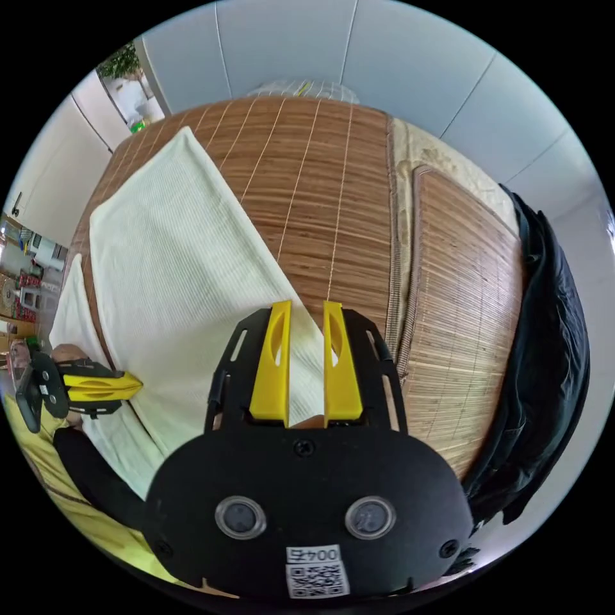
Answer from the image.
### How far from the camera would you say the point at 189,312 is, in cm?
14.9 cm

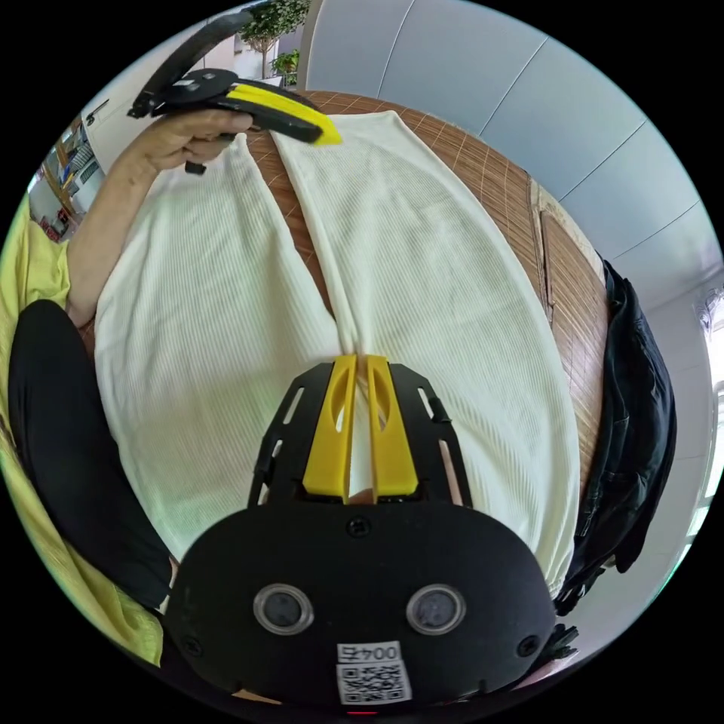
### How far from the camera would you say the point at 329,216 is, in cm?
15.9 cm

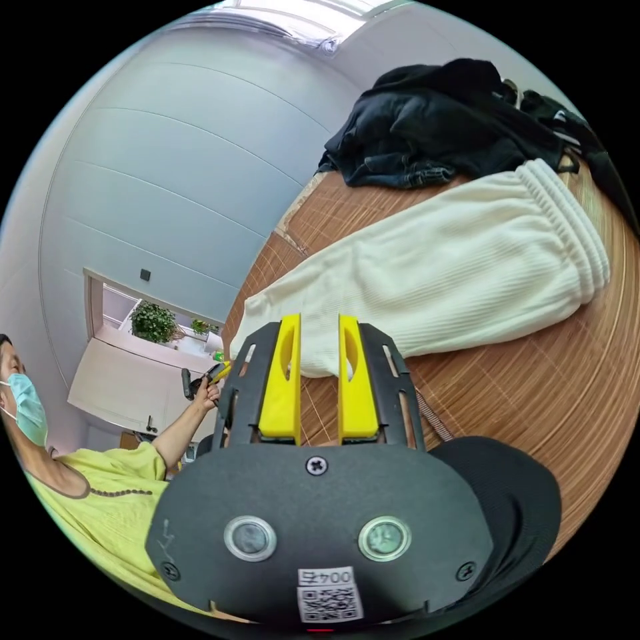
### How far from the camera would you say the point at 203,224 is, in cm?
92.9 cm

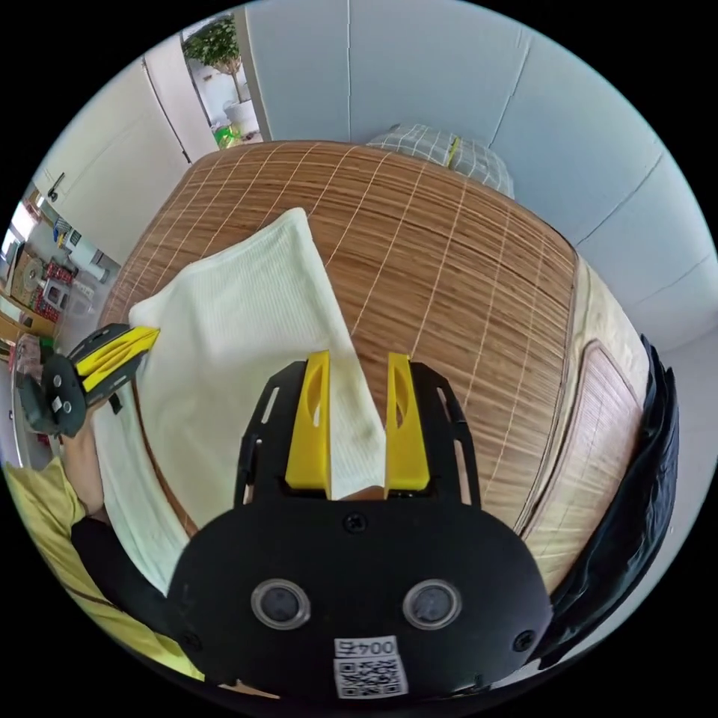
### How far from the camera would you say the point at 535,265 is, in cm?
16.3 cm

